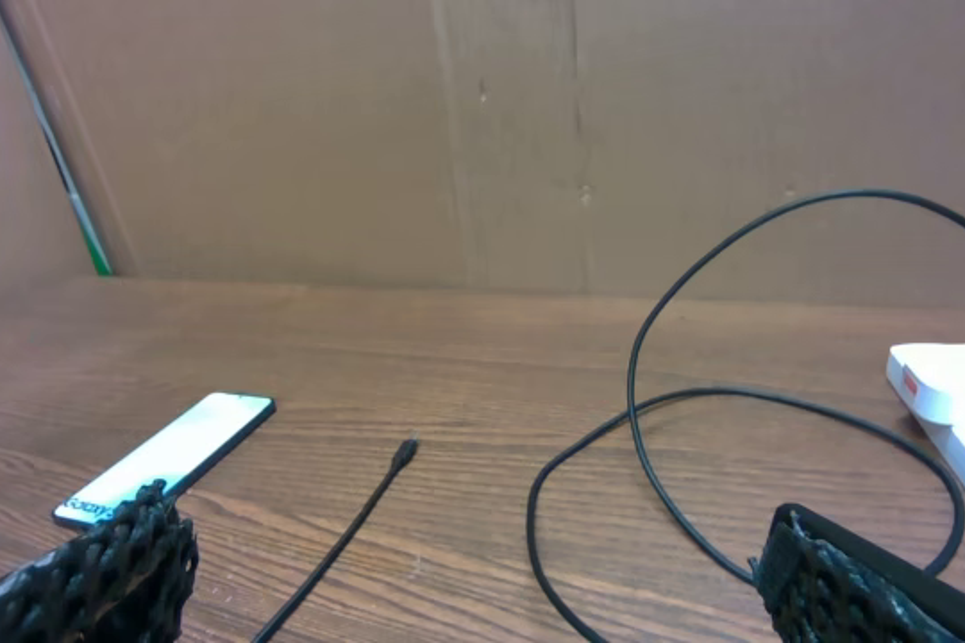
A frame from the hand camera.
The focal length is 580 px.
[request] Left or right of the gripper: the phone?
[reply] Horizontally, the phone is offset from the gripper to the left.
[request] What's the forward offset of the phone from the fingertips along the tool axis, in centimetres?
[reply] The axial distance from the jaws to the phone is 28.4 centimeters.
